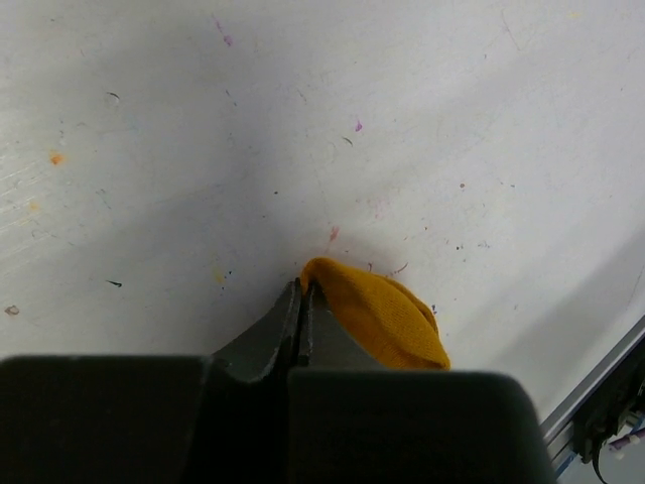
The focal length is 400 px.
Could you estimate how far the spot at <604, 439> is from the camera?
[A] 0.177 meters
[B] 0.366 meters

B

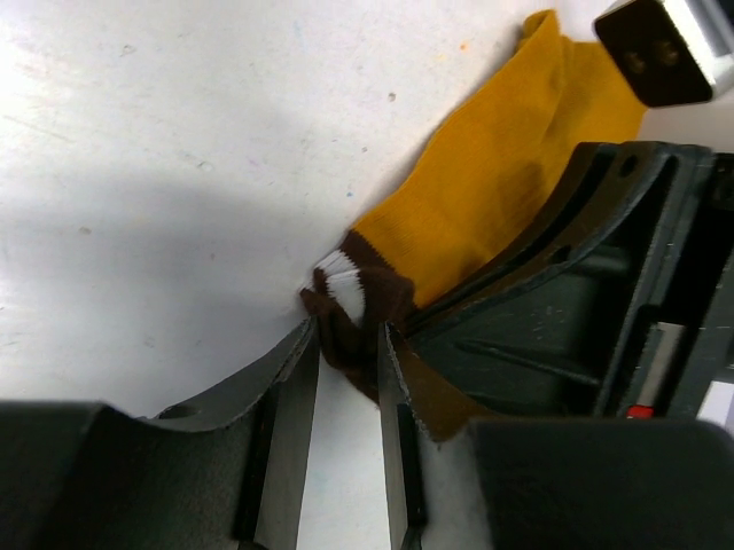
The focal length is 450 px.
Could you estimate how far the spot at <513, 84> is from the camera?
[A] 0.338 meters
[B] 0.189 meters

B

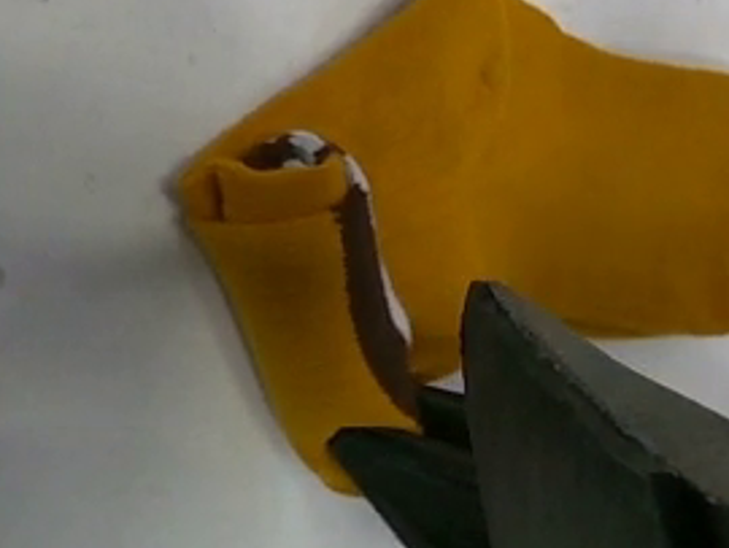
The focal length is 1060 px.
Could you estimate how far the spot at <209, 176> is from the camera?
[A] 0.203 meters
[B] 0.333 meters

A

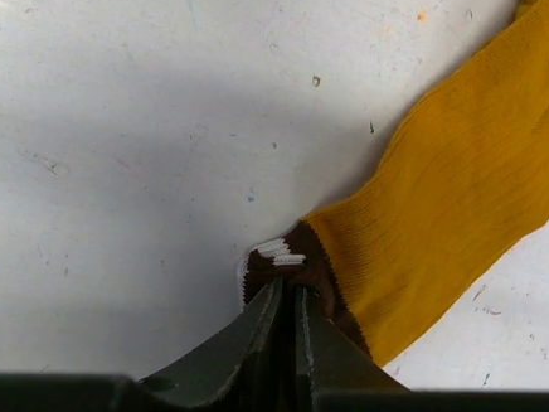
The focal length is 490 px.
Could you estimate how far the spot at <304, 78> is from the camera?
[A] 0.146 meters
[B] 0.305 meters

A

